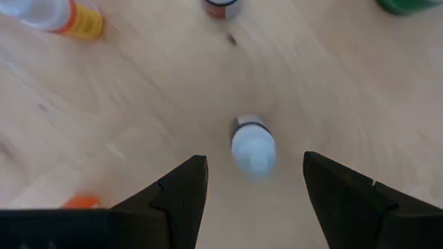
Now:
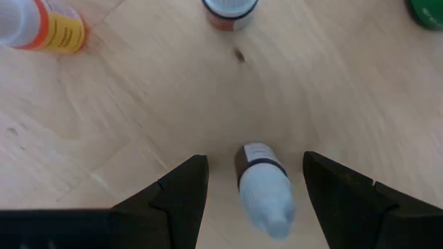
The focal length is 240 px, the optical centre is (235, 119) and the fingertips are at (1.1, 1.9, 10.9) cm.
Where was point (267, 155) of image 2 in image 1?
[256, 122]
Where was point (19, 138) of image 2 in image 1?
[48, 114]
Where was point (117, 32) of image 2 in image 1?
[129, 21]
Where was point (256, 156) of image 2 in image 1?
[246, 121]
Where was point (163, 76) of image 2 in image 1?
[169, 59]
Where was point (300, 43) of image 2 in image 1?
[283, 27]
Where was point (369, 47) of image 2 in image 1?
[342, 30]
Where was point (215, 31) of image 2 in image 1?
[211, 19]
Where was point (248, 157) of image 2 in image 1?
[239, 122]
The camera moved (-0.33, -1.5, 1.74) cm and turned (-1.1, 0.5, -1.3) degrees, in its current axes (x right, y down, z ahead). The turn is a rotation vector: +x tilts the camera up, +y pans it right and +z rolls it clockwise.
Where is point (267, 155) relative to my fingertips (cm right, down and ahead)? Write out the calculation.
Match in image 1: (256, 122)
Lens distortion: small
Without the rotation = (256, 122) rotated by (1.1, -0.5, 1.3) degrees = (254, 118)
Parallax in y = 118 - 155 = -37 px
Pixels from centre = 118 - 119 = -1 px
Depth = (focal length * move down - pixels from centre * move ahead) / parallax = (240 * (-1.5) - (-1) * 1.74) / (-37) = (-360 - (-1.74)) / (-37) = -358.26 / (-37) = 9.7 cm
Right of the camera = (x - centre x) * depth / focal length = (267 - 235) * 9.7 / 240 = 1.3 cm
Down from the camera = (y - centre y) * depth / focal length = (155 - 119) * 9.7 / 240 = 1.5 cm
Offset = (right, down, depth) - fingertips = (1.3, 1.5, 9.7) - (1.1, 1.9, 10.9) = (0.2, -0.4, -1.2) cm
Between the fingers? yes
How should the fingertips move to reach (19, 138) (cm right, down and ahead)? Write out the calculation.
Match in image 1: (48, 114)
Lens distortion: small
Without the rotation = (48, 114) rotated by (1.1, -0.5, 1.3) degrees = (45, 105)
Parallax in y = 105 - 138 = -33 px
Pixels from centre = 105 - 119 = -14 px
Depth = (focal length * move down - pixels from centre * move ahead) / parallax = (240 * (-1.5) - (-14) * 1.74) / (-33) = (-360 - (-24.36)) / (-33) = -335.64 / (-33) = 10.2 cm
Right of the camera = (x - centre x) * depth / focal length = (19 - 235) * 10.2 / 240 = -9.2 cm
Down from the camera = (y - centre y) * depth / focal length = (138 - 119) * 10.2 / 240 = 0.8 cm
Offset = (right, down, depth) - fingertips = (-9.2, 0.8, 10.2) - (1.1, 1.9, 10.9) = (-10.3, -1.1, -0.7) cm
Between the fingers? no
